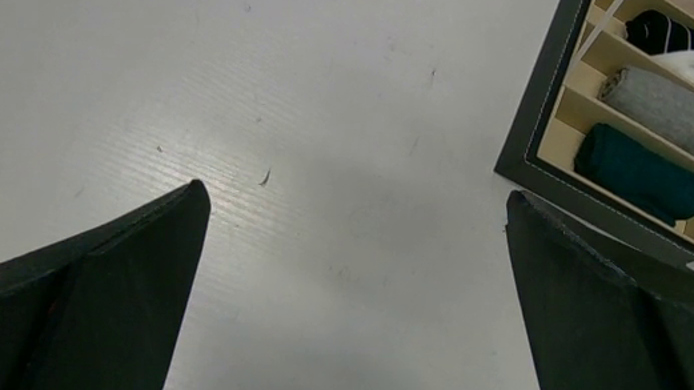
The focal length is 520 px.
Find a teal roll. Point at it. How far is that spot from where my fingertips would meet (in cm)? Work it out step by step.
Where the fingertips would meet: at (355, 199), depth ≈ 14.9 cm
Teal roll: at (613, 160), depth ≈ 36.9 cm
Forward = object depth − fingertip depth = 36.9 − 14.9 = 22.0 cm
Right of the fingertips ≈ 17.4 cm
Down from the fingertips ≈ -0.2 cm
Total distance = √(forward² + right² + down²) = √(22.0² + 17.4² + (-0.2)²) = 28.0 cm
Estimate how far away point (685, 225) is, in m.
0.41
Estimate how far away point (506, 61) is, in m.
0.41
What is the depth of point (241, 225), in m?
0.33
